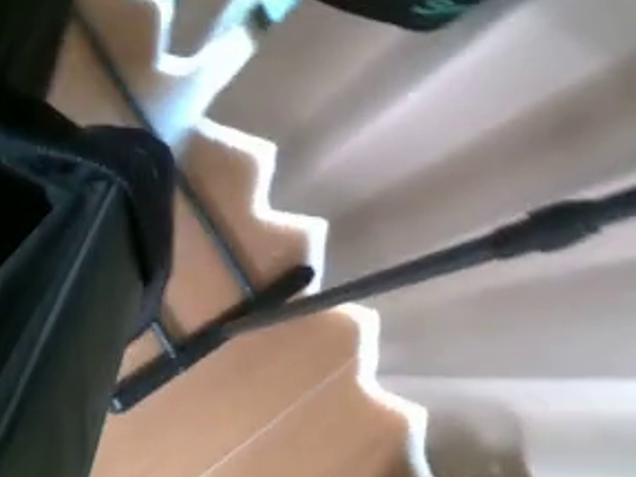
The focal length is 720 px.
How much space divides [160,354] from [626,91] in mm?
821

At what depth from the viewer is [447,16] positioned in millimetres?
722

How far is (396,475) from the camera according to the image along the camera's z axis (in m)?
1.344

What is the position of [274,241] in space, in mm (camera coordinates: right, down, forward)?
(-73, 6, 1316)

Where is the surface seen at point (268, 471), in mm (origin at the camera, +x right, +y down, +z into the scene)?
(-79, 397, 1244)

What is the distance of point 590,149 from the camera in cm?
72.9

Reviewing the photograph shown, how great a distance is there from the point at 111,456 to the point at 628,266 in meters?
0.815

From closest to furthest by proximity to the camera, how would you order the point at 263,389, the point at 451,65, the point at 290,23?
the point at 451,65 → the point at 290,23 → the point at 263,389

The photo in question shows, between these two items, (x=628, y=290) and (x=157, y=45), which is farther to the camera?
(x=157, y=45)

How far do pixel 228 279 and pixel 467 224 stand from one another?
498 millimetres

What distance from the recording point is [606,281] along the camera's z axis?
2.808ft

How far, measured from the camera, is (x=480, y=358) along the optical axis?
3.475ft

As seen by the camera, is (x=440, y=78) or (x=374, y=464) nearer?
(x=440, y=78)

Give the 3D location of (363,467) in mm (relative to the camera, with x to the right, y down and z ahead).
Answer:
(88, 417, 1318)

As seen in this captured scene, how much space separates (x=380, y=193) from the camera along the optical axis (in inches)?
44.93

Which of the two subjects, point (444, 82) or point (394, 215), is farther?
point (394, 215)

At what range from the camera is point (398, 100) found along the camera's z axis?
2.919 ft

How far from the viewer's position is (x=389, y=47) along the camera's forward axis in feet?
3.003

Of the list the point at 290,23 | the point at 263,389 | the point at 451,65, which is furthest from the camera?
the point at 263,389

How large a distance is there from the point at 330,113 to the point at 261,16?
17.4cm

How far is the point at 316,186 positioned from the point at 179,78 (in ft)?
1.105

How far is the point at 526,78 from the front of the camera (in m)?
0.778

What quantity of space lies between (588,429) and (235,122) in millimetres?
768
